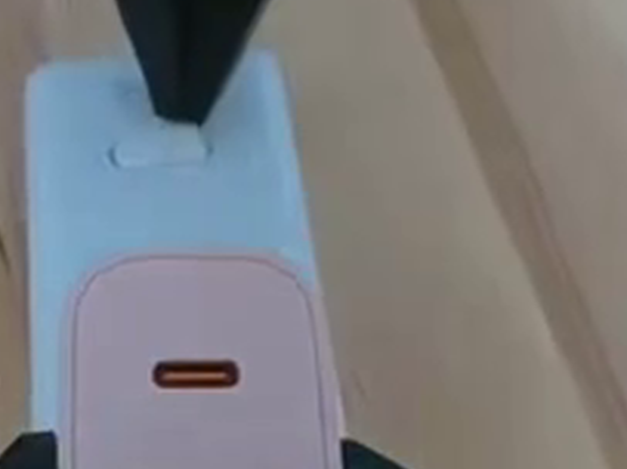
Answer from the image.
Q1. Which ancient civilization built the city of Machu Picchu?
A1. The Inca built Machu Picchu in the 15th century.

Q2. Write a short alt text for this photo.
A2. Pastel device with a slot, on wood

Q3. I'd like the distance from the camera to the pink USB charger located at x=189, y=461. Use inches. No need to be exact. Answer in a sentence.
A3. I'd say 4 inches.

Q4. How far are the spot at x=591, y=161 and the pink USB charger located at x=189, y=461 from each other? Use inches. No need to be exact. Tell me briefly.
A4. About 7 inches, straight-line.

Q5. Tell me how far into the scene the spot at x=591, y=257 sits, measured from the camera. Use inches. No need to be exact. Tell me briefly.
A5. Roughly 9 inches from the viewpoint.

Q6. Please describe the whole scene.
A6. A pale blue, rounded rectangular object lies over a light wooden surface, with a pink piece that has a small slot-shaped port in front of it. A dark, tapered tip reaches in from the top toward a small raised tab on the blue part, and more dark pieces show at the bottom edge. The picture is a little blurry.

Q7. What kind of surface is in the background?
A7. A light wooden surface

